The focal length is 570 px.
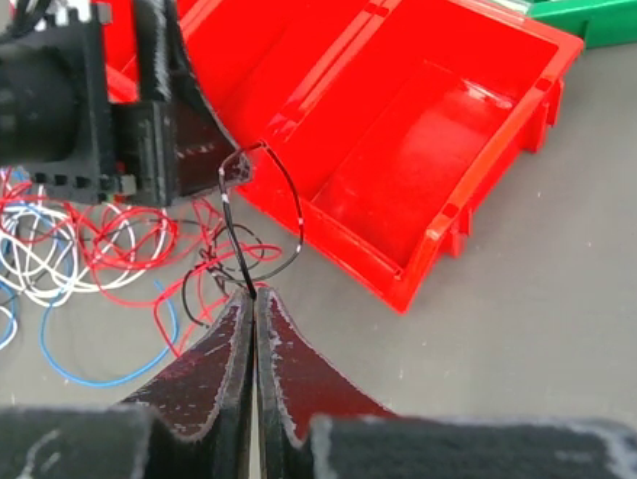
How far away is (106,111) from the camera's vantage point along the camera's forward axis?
252 mm

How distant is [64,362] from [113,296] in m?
0.064

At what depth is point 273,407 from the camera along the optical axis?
76 mm

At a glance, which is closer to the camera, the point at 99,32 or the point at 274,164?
the point at 99,32

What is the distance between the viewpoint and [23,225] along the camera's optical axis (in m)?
0.492

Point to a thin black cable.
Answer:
[295, 211]

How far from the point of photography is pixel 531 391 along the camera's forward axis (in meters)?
0.346

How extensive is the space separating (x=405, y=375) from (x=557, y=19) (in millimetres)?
240

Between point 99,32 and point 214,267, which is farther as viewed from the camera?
point 214,267

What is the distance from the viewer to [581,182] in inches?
14.84

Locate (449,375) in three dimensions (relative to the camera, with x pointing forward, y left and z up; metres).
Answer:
(0.360, -0.079, -0.083)

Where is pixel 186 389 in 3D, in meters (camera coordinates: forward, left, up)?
(0.082, 0.019, -0.022)

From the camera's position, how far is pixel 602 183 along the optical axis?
373 mm

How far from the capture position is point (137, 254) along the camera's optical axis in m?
0.449

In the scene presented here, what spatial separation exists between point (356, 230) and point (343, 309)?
0.057 m

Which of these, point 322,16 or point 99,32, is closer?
point 99,32

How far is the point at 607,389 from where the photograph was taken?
1.103ft

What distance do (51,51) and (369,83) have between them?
0.214 meters
